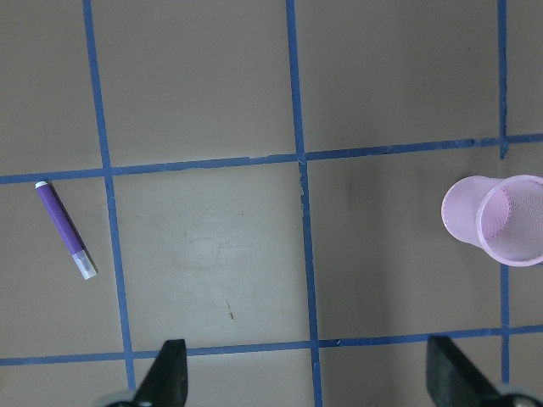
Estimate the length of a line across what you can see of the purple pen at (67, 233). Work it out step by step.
Real size ≈ 13.4 cm
Edge pixels: (40, 182), (91, 277)
Size in pixels = sqrt((91 - 40)^2 + (277 - 182)^2) = 108 px
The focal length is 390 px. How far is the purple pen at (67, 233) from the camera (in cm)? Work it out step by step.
Distance = focal length * real size / size in pixels = 390 * 13.4 / 108 = 48.4 cm
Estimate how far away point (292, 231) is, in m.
0.490
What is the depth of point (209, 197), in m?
0.488
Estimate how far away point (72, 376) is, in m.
0.519
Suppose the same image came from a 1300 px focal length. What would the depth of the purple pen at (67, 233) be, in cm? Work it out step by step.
Distance = focal length * real size / size in pixels = 1300 * 13.4 / 108 = 161.3 cm
